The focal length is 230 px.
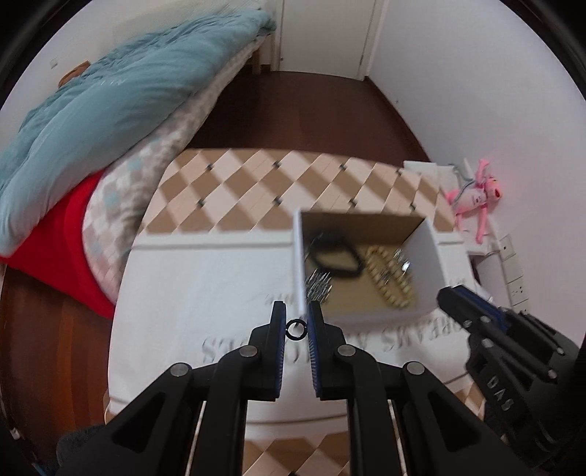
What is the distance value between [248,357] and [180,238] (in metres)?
0.273

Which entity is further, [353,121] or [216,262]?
[353,121]

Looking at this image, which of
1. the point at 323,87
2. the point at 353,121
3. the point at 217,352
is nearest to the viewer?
the point at 217,352

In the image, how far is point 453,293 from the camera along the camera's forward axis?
0.131 metres

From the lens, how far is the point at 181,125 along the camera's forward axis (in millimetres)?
441

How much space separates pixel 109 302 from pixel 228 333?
0.315 m

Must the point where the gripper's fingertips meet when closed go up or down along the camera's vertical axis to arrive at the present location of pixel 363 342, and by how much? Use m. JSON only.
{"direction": "down", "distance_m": 0.080}

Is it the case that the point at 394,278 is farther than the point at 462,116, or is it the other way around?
the point at 462,116

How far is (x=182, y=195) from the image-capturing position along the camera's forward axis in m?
0.330

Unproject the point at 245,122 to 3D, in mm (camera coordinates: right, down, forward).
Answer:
(-288, -754, 1174)

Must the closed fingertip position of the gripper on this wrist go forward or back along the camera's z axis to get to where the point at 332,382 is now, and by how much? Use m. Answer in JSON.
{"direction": "back", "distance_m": 0.067}

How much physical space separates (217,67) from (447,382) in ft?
3.119

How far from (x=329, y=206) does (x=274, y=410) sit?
0.293m

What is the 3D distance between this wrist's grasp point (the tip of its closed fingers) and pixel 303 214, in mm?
141

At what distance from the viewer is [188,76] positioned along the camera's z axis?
14.94 inches

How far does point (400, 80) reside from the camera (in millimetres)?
1175

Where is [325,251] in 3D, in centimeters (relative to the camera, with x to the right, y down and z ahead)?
(4.2, 0.4, 30.1)

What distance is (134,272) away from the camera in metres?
0.263

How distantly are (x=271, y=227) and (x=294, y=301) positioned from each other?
4.34 inches

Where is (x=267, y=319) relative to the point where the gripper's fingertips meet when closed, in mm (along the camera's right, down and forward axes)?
(-31, 49, 125)

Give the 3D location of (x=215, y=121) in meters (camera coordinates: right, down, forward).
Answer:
(-0.487, -0.792, 1.172)

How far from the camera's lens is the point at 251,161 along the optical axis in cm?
37.5

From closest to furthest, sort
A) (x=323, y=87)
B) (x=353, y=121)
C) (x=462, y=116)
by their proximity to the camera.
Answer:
(x=462, y=116) → (x=353, y=121) → (x=323, y=87)

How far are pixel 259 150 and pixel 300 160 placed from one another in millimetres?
81

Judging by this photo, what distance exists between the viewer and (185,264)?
0.277 metres

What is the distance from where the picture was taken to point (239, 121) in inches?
46.53

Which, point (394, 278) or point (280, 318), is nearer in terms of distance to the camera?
point (280, 318)
